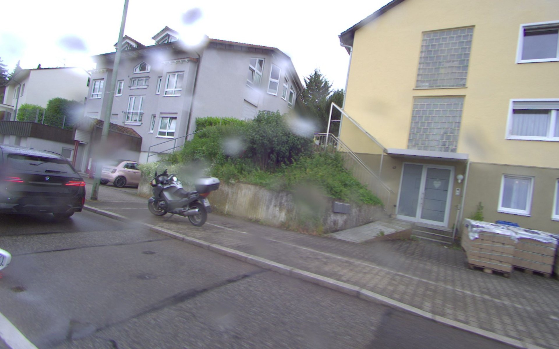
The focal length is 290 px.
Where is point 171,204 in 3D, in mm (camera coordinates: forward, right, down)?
(7625, -2916, 552)

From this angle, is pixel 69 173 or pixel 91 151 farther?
pixel 91 151

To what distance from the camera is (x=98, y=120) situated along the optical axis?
24.1 m

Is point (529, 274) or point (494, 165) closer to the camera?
point (529, 274)

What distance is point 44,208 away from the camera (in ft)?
17.9

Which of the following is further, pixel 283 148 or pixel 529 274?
pixel 283 148

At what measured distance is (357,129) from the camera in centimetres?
1347

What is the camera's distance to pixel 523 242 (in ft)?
23.4

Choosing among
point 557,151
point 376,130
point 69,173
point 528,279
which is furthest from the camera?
point 376,130

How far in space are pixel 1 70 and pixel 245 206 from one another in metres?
91.7

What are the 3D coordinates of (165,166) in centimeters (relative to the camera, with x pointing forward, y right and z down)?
(1281, -513, -67)

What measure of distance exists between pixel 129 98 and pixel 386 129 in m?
20.2

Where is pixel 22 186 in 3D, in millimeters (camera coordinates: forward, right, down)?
(5214, -4683, 72)

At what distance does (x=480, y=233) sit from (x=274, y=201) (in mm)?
5771

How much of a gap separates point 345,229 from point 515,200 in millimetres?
6684

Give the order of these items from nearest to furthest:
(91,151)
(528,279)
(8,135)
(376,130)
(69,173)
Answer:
1. (69,173)
2. (528,279)
3. (376,130)
4. (91,151)
5. (8,135)

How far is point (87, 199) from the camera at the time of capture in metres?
6.14

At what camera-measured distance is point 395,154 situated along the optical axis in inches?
483

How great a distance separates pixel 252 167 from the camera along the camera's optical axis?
11.5 meters

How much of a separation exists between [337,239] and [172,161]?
314 inches

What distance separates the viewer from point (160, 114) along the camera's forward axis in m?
20.2

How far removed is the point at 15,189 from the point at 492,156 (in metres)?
14.0

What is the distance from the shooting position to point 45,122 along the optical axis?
24376 millimetres
